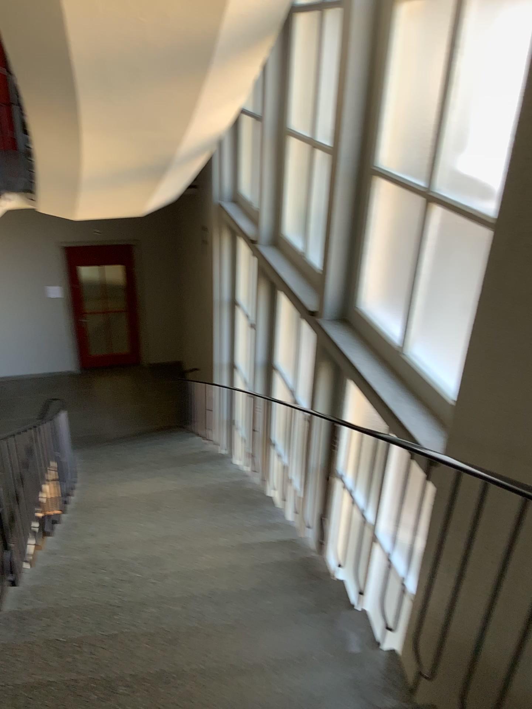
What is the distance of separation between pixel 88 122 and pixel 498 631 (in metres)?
3.82

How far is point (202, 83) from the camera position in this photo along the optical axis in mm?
3648

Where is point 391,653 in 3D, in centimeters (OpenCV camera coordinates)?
(47, 113, 217)

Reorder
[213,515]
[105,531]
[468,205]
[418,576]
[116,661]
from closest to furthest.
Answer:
[116,661] < [468,205] < [418,576] < [105,531] < [213,515]

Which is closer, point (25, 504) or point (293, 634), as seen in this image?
point (293, 634)

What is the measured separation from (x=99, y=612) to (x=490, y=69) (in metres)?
2.78

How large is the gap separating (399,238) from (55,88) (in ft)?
7.55

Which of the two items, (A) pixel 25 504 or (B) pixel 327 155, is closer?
(A) pixel 25 504

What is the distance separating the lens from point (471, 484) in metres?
2.35

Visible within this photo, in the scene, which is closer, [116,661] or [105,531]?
[116,661]

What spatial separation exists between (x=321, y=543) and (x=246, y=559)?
55 cm

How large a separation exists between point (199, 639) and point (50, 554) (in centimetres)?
144

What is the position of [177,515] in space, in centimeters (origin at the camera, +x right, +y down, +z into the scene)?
(-61, 117, 407)

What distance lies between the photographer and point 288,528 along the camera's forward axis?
382cm

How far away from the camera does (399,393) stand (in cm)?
296

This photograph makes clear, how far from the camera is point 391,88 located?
3.20 metres

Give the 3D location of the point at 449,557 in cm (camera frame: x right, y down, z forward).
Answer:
(76, 87, 242)

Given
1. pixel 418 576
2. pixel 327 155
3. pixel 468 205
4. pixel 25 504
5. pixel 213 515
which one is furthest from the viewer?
pixel 213 515

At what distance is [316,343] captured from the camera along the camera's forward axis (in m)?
4.05

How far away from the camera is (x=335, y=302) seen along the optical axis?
369 centimetres

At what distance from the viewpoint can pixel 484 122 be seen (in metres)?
2.16

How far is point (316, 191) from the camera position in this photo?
141 inches

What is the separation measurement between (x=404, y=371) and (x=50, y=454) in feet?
6.91
